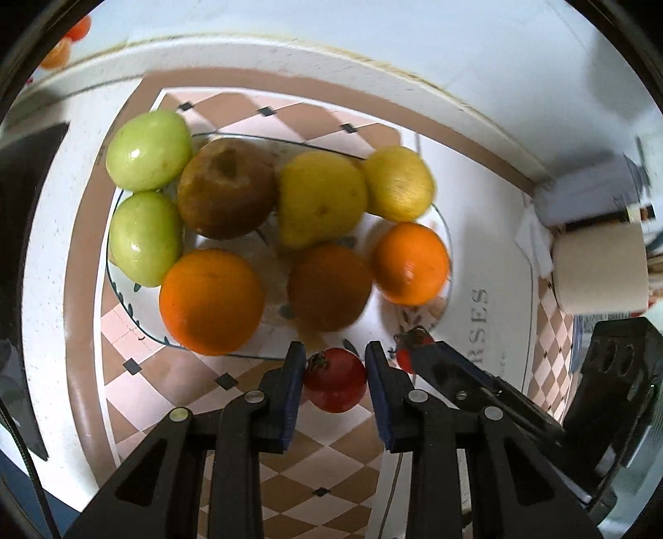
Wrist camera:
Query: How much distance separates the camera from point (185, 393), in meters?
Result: Depth: 0.162 meters.
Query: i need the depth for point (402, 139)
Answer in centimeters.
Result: I'd say 24.2 centimeters.
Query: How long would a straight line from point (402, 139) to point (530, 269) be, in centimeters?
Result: Around 27.1 centimeters, point to point.
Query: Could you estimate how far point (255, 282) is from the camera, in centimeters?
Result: Maybe 14.1 centimeters.
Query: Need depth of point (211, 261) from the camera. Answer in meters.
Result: Around 0.126 meters.
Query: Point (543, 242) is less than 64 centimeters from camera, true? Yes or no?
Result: Yes.
